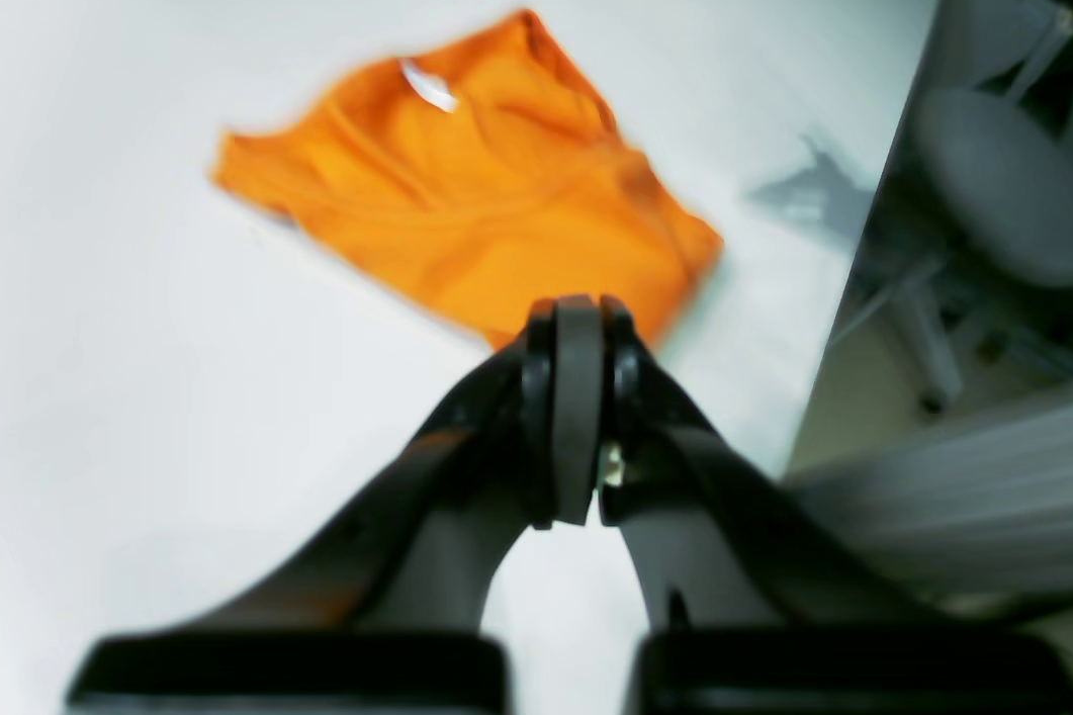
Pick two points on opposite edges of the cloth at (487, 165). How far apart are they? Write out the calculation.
Actual size: about 25.3 cm
Edges: (343, 79), (695, 289)
Apparent size = sqrt((695 - 343)^2 + (289 - 79)^2) = 410 px
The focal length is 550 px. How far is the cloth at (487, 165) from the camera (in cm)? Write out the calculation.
Depth = focal length * actual size / apparent size = 550 * 25.3 / 410 = 33.9 cm
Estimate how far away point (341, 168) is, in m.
0.32
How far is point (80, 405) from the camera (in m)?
0.23
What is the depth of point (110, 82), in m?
0.30
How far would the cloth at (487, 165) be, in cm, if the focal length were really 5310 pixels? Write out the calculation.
Depth = focal length * actual size / apparent size = 5310 * 25.3 / 410 = 327.7 cm
